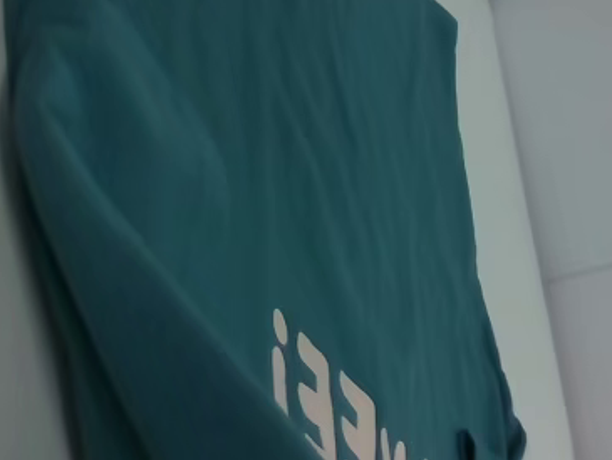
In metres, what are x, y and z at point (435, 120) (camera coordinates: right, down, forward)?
(0.088, -0.076, 0.715)

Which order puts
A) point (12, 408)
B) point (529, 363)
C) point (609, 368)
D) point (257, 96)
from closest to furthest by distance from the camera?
point (12, 408) < point (257, 96) < point (529, 363) < point (609, 368)

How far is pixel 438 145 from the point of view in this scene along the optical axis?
0.705 metres

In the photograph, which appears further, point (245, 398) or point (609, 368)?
point (609, 368)

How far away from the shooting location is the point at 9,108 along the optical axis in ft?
0.794

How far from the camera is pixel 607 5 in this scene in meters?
1.134

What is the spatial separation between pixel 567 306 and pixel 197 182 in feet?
2.552

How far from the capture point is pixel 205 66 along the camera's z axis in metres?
0.360

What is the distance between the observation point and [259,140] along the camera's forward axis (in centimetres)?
39.1

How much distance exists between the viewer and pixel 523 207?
3.432ft

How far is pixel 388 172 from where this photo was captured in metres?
0.563

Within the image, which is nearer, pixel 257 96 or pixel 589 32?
pixel 257 96

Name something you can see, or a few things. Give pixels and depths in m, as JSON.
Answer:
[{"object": "shirt", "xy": [243, 202], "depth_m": 0.360}]

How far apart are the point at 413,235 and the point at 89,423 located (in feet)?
1.193

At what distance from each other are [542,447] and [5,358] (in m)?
0.638

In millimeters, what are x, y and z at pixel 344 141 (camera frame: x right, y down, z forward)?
(19, -43, 500)

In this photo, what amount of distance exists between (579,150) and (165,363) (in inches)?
35.78

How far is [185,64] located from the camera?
344 mm
